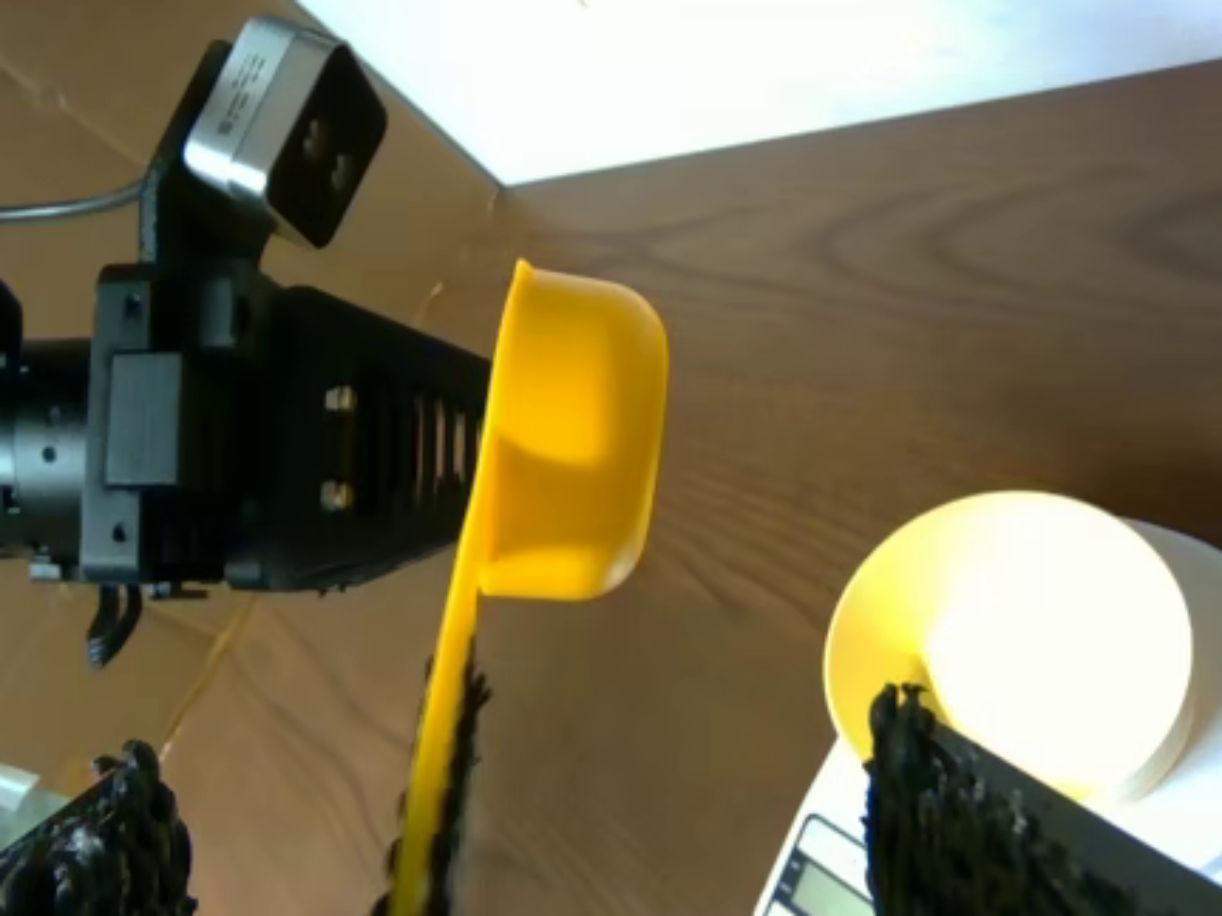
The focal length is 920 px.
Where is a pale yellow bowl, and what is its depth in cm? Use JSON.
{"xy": [1013, 605], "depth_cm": 34.9}
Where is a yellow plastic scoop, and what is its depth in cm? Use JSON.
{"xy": [571, 440], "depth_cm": 14.8}
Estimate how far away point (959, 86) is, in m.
0.554
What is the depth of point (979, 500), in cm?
33.7
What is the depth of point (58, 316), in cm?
85.2
